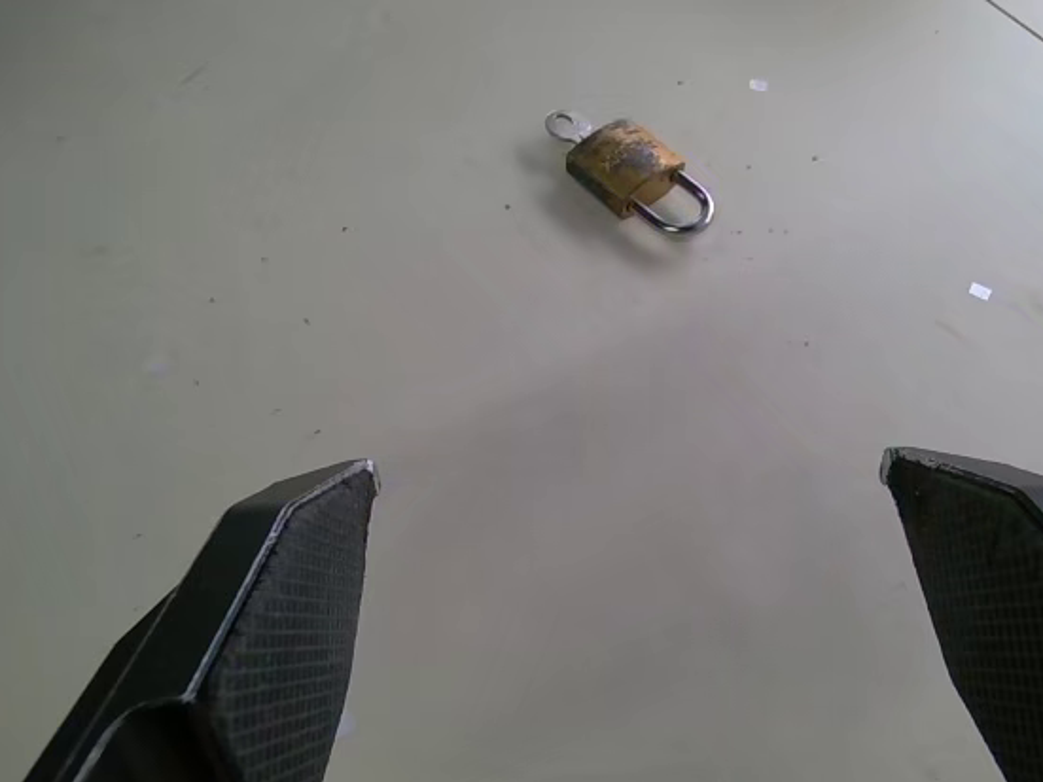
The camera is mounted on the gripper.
Input: Measured side to side, is the brass padlock larger than 0.9 cm?
Output: Yes.
Input: Say the depth of the brass padlock. No need to be exact.
Output: Approximately 21 cm.
